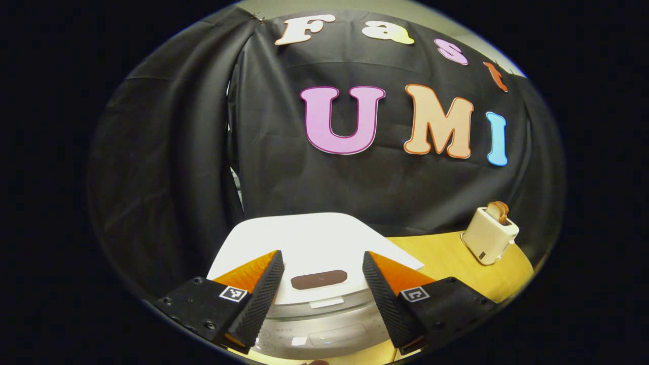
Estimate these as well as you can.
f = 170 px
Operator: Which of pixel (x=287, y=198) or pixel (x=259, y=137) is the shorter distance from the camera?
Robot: Out of pixel (x=287, y=198) and pixel (x=259, y=137), closest to the camera is pixel (x=259, y=137).
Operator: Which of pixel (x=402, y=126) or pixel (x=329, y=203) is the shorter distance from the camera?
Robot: Out of pixel (x=402, y=126) and pixel (x=329, y=203), closest to the camera is pixel (x=402, y=126).
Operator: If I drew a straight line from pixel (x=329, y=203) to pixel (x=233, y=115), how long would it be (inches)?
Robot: Going straight from pixel (x=329, y=203) to pixel (x=233, y=115) covers 22.2 in.
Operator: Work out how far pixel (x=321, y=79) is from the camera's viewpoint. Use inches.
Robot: The distance between the lens and pixel (x=321, y=79) is 19.6 in.
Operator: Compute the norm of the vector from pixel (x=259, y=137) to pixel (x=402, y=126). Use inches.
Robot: The distance of pixel (x=259, y=137) from pixel (x=402, y=126) is about 21.1 in.
